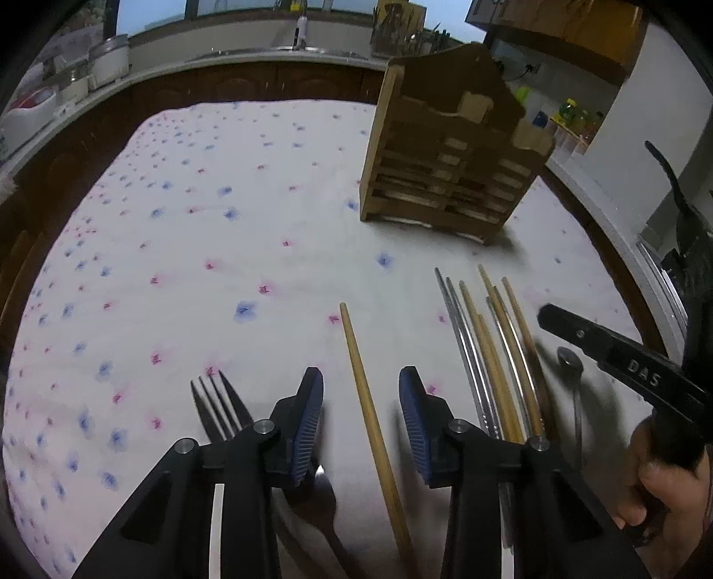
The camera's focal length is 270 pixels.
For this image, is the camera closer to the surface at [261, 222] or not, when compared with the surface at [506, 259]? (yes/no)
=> Yes
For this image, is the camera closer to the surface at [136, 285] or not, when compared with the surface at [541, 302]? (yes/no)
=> Yes
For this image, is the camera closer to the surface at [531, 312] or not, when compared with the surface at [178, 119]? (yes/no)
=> Yes
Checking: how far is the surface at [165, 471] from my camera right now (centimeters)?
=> The surface at [165, 471] sits 5.6 centimetres from the camera.
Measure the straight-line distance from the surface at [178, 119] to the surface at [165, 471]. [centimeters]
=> The surface at [178, 119] and the surface at [165, 471] are 53.2 centimetres apart.
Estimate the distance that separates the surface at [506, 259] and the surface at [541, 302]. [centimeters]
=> The distance of the surface at [506, 259] from the surface at [541, 302] is about 6.0 centimetres.
